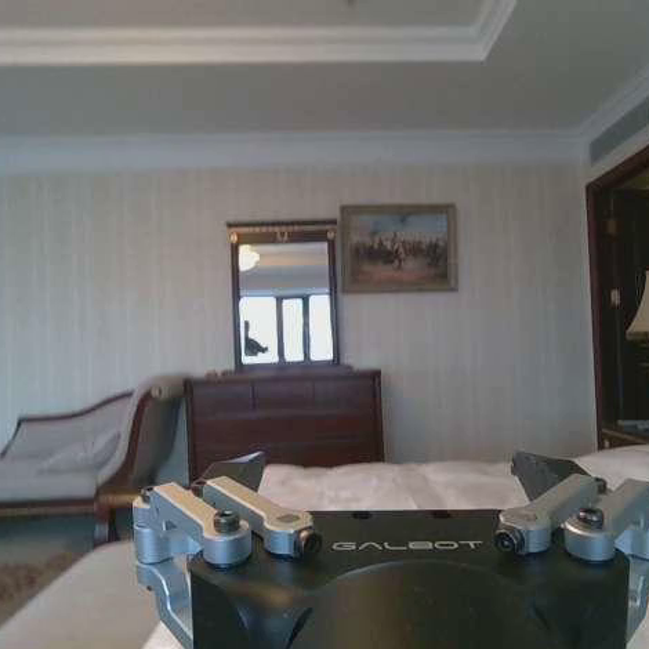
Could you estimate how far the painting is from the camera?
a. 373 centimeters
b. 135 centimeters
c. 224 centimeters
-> a
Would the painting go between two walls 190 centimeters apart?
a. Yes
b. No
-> a
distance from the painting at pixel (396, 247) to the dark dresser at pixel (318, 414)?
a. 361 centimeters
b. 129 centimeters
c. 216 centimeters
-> b
